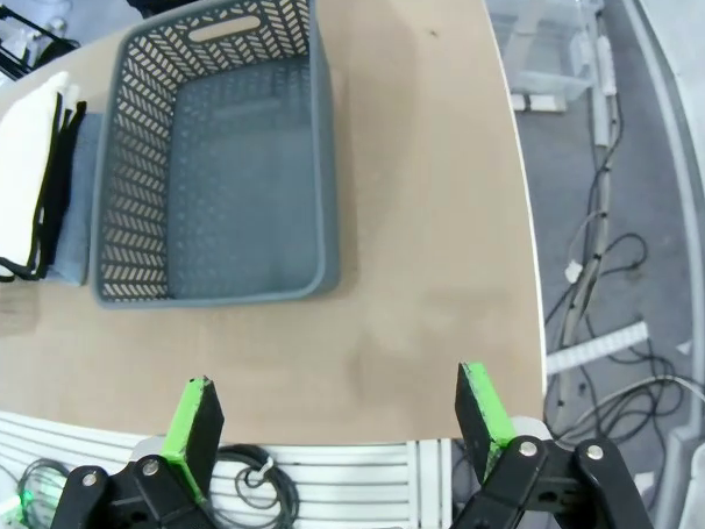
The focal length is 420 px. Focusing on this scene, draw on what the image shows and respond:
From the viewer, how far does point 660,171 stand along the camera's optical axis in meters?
1.23

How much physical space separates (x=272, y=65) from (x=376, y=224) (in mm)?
238

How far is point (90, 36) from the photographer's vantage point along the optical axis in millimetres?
1656

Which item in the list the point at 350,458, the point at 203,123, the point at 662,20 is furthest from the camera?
the point at 662,20

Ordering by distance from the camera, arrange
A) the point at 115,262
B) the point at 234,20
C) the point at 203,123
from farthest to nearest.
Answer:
the point at 203,123
the point at 234,20
the point at 115,262

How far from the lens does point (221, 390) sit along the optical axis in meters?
0.44

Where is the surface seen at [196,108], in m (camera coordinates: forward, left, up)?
(0.478, 0.194, 0.194)

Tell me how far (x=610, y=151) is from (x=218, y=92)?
4.410 ft

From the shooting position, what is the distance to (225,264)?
1.471 ft

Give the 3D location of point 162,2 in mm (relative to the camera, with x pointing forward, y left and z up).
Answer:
(632, 359, 495)

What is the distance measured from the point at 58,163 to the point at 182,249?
0.20 metres

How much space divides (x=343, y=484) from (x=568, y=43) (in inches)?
63.57

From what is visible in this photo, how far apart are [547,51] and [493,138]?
1.27 m

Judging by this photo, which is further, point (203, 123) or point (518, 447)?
point (203, 123)

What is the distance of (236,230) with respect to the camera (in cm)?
45.1

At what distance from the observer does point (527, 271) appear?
1.334ft

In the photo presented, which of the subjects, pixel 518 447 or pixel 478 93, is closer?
pixel 518 447

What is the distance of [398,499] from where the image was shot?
1.746 ft

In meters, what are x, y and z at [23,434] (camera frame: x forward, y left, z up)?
(0.630, 0.681, -0.346)

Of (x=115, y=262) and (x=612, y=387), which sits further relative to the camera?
(x=612, y=387)

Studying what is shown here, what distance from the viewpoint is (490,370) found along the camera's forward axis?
15.78 inches

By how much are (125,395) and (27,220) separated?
244 mm

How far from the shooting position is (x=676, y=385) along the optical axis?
1.13 meters
